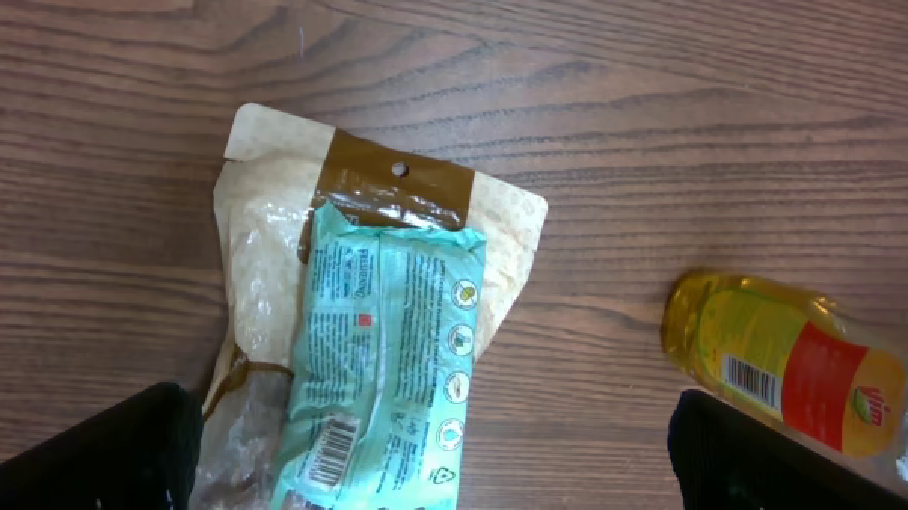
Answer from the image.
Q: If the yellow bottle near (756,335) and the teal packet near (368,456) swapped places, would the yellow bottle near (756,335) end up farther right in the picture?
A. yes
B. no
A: B.
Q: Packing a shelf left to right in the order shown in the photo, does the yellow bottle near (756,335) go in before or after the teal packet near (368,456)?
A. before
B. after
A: B.
